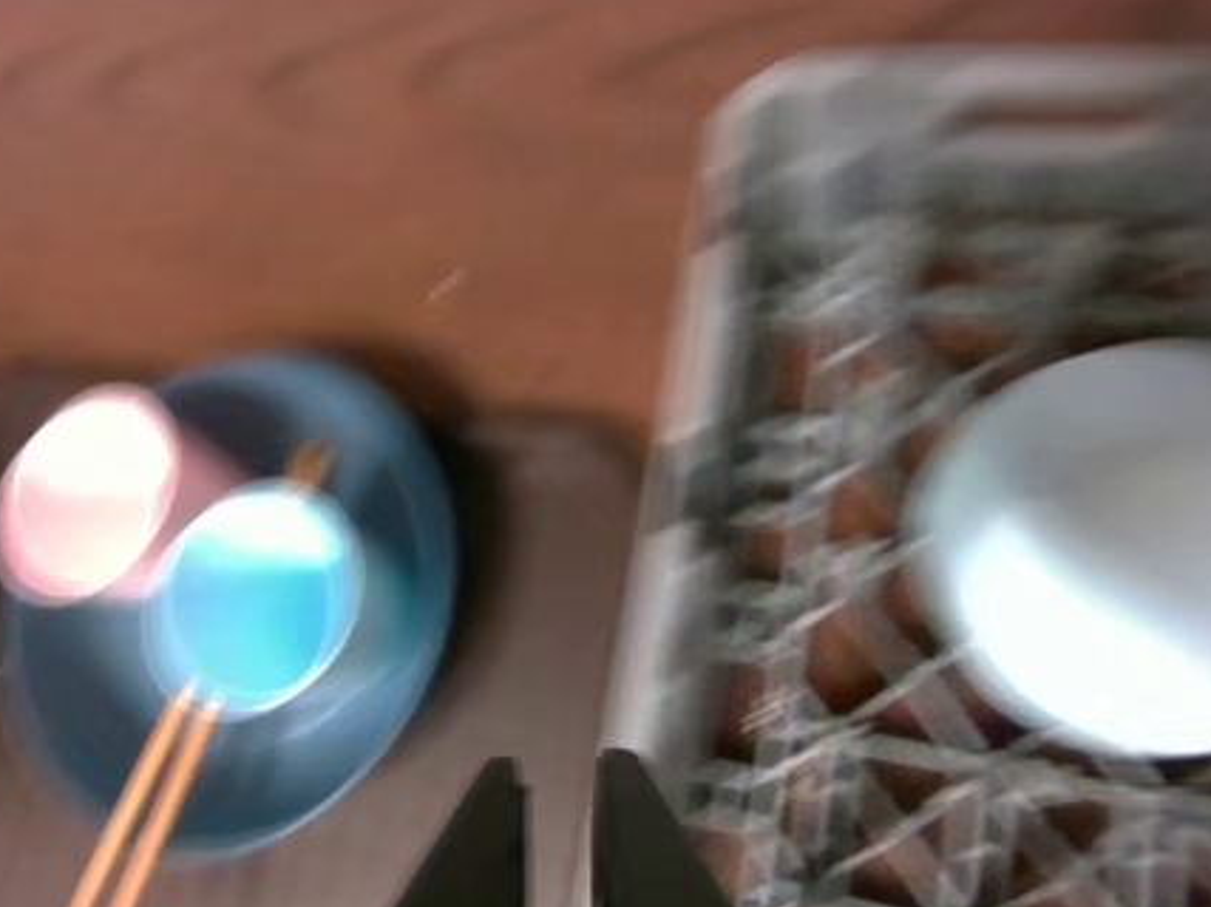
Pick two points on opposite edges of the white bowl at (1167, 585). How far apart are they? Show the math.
Real size ≈ 11.1 cm
Edge pixels: (1111, 348), (1206, 751)
Apparent size = √((1206 - 1111)² + (751 - 348)²) = 414 px
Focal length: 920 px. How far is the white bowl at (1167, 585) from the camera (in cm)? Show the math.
Distance from the camera = focal length · real size / apparent size = 920 · 11.1 / 414 = 24.7 cm
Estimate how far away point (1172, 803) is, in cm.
29.1
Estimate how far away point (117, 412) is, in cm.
35.9
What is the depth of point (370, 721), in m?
0.375
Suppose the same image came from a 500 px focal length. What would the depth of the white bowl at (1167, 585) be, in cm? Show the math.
Distance from the camera = focal length · real size / apparent size = 500 · 11.1 / 414 = 13.4 cm
